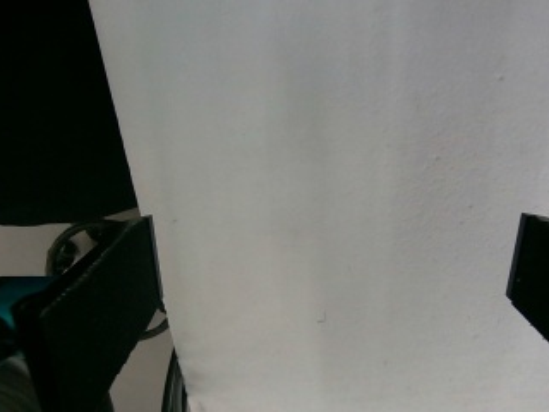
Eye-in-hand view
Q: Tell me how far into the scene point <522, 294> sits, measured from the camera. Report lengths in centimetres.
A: 9.0 centimetres
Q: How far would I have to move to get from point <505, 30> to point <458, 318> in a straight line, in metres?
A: 0.163 metres
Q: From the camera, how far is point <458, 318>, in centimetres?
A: 22.6 centimetres
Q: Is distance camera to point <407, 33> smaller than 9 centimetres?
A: Nope
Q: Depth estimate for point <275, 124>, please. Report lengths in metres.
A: 0.196 metres
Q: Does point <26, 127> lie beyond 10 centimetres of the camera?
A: Yep
